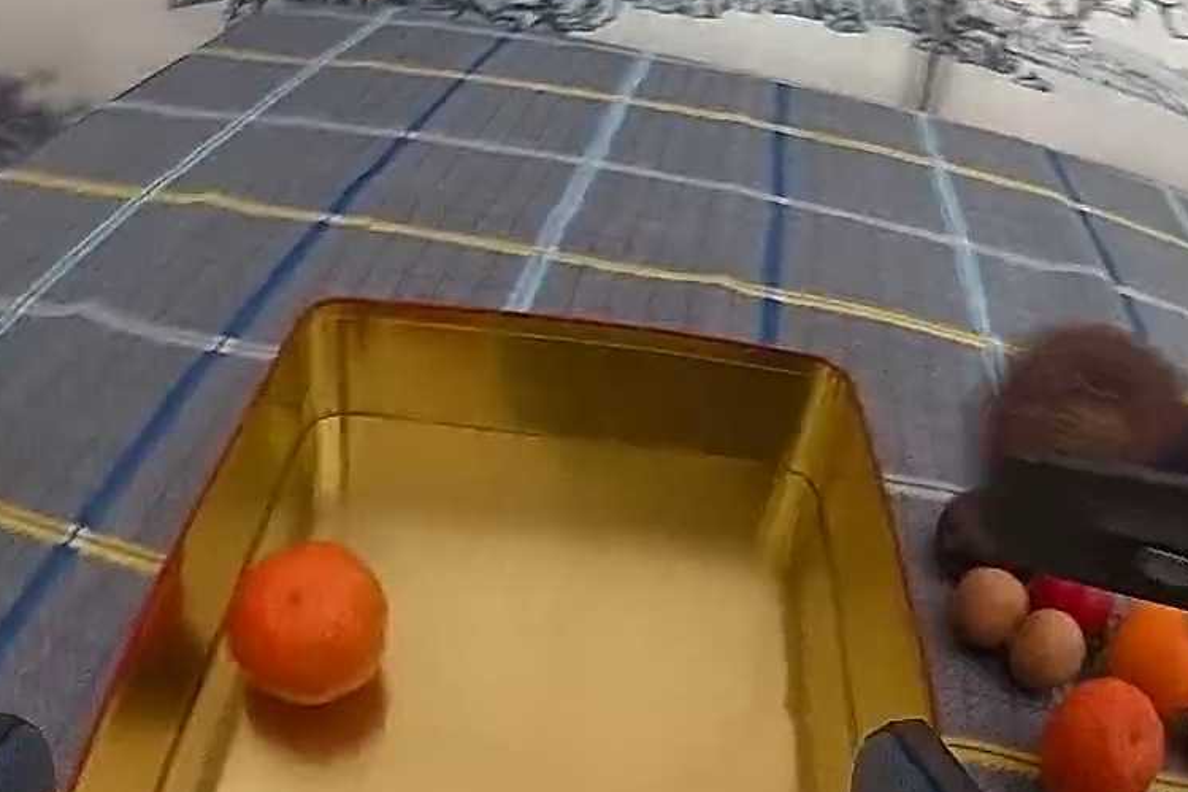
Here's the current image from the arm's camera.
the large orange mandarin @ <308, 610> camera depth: 23.2 cm.
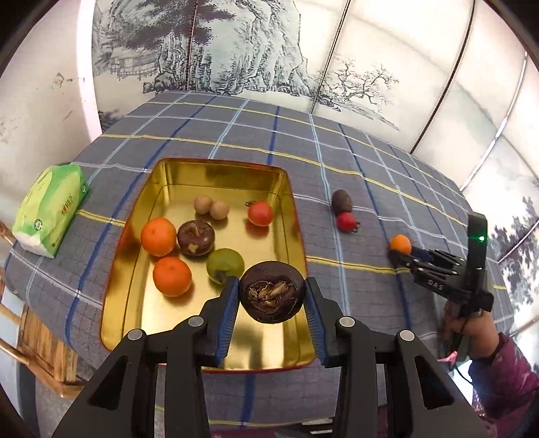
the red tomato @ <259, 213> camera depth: 24.8 cm.
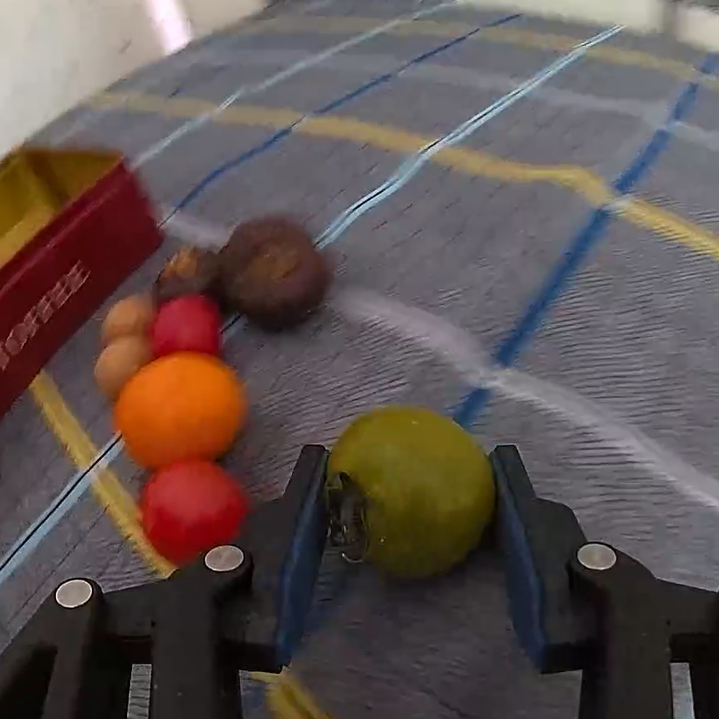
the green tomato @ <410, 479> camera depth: 9.4 cm.
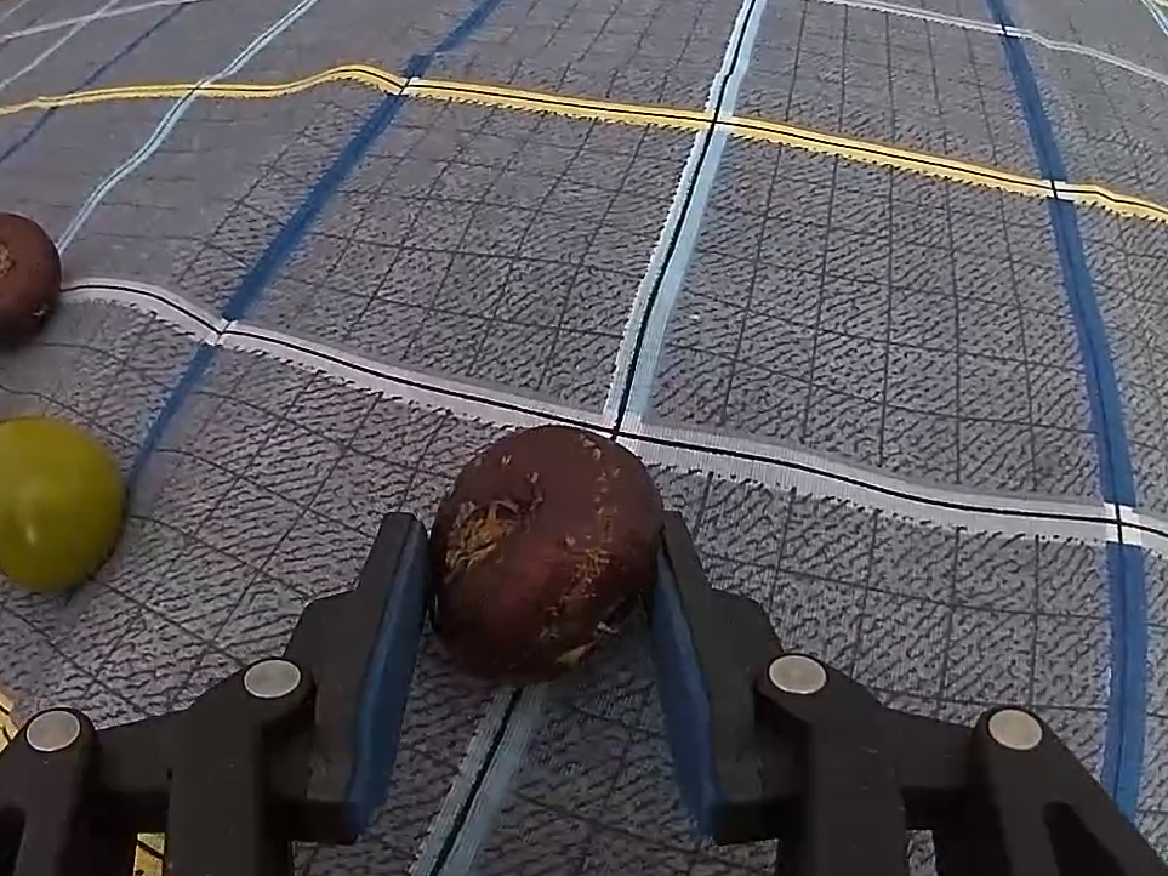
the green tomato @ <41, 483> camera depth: 12.3 cm.
